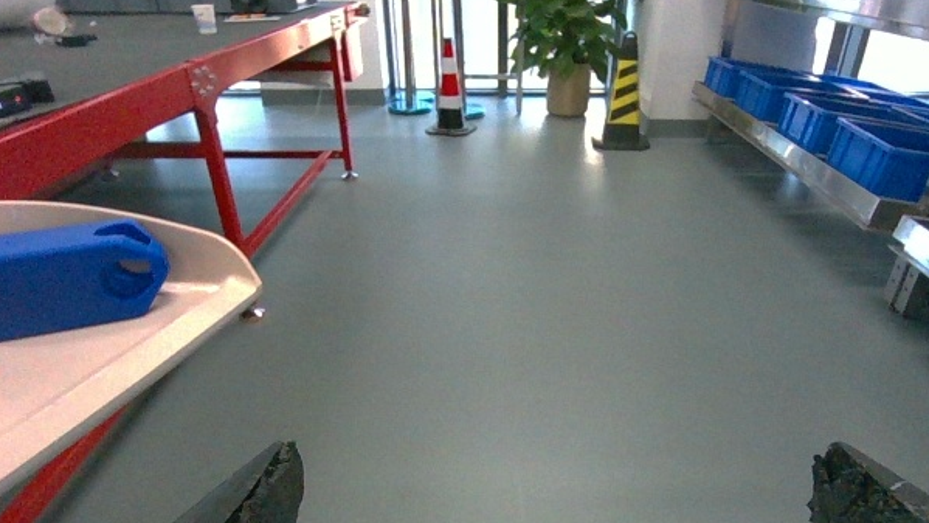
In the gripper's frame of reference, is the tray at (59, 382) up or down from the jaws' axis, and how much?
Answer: down by 9.4 cm
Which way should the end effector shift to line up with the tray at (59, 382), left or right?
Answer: left
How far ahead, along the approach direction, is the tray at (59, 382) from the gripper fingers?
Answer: approximately 14.8 cm
